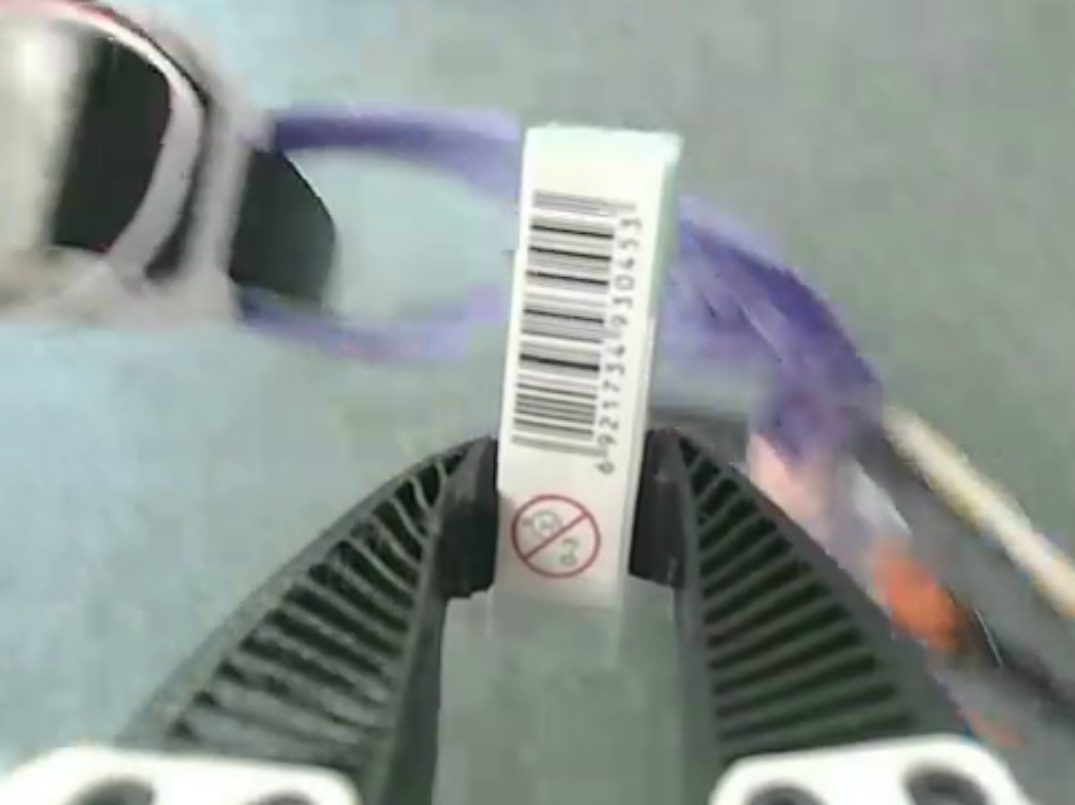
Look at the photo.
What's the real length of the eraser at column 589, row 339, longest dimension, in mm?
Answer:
~58 millimeters.
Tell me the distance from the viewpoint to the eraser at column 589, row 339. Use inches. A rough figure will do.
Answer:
~5 inches.
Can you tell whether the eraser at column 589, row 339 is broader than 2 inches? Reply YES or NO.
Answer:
NO.
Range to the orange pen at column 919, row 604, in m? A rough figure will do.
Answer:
~0.30 meters.
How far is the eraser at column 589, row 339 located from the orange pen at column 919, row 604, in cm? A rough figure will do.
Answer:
~22 centimeters.
